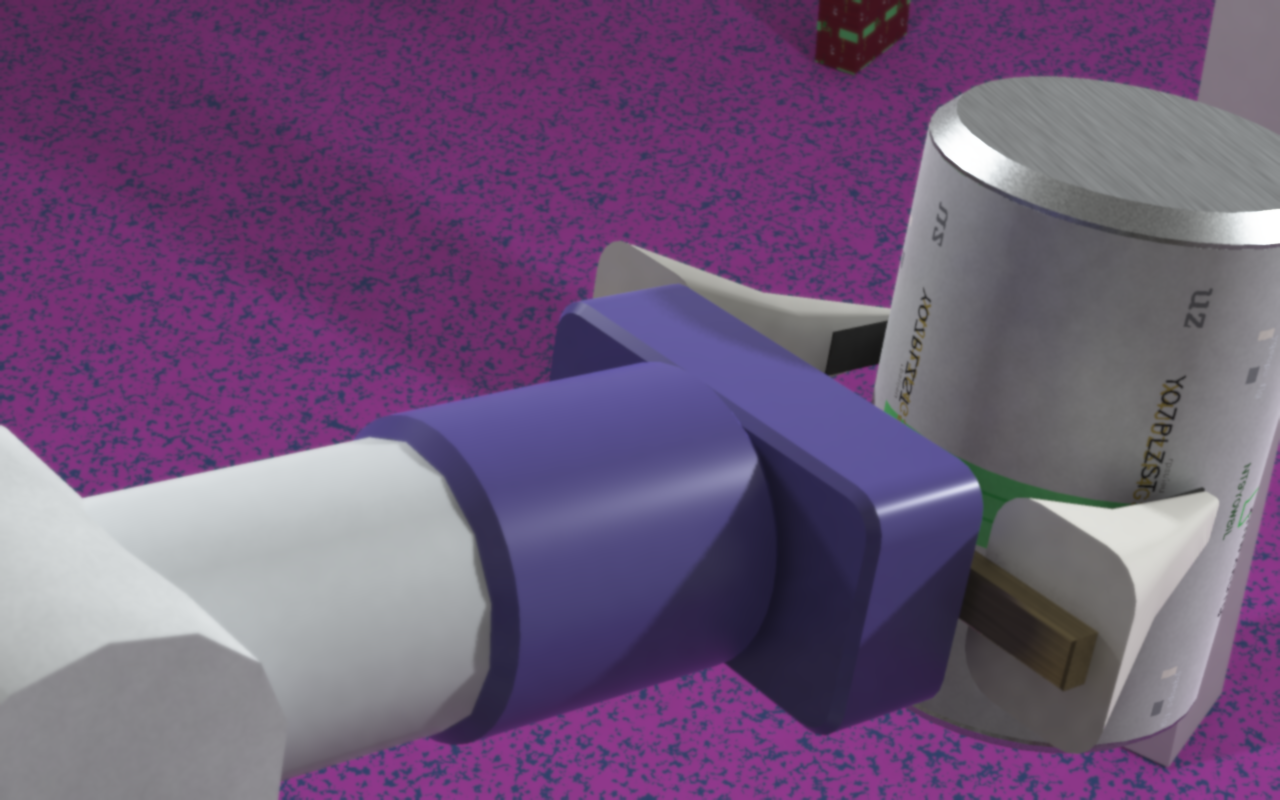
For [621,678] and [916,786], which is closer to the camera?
[621,678]

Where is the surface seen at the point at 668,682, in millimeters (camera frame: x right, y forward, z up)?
(23, 1963, -232)

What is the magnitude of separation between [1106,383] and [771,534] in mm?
73

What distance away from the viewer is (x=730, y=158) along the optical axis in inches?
103.02

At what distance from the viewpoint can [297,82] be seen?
2732mm

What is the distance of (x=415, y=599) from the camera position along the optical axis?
33.6cm

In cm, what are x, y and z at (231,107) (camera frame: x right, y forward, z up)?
(-46.0, 268.5, 32.9)

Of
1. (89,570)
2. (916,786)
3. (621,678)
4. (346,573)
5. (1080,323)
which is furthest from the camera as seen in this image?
(916,786)

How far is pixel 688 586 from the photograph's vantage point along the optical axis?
363 millimetres

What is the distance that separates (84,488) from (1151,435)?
183.4 cm

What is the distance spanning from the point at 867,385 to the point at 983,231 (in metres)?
1.888

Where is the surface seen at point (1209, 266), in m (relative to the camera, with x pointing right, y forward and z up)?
(0.095, 0.399, 0.022)

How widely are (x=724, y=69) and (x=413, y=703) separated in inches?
97.36

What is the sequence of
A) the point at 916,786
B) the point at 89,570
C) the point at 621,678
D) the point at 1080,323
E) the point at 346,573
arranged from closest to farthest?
the point at 89,570, the point at 346,573, the point at 621,678, the point at 1080,323, the point at 916,786

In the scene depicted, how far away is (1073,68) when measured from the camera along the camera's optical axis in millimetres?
2789

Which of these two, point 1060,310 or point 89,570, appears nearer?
point 89,570

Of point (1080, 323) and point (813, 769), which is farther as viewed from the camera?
point (813, 769)

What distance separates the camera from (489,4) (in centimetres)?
288.9

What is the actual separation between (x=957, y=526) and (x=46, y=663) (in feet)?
0.490

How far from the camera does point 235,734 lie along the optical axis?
309 millimetres

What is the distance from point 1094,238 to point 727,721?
1.557 metres

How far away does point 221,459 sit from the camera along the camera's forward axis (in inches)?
86.00

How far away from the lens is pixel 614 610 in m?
0.354
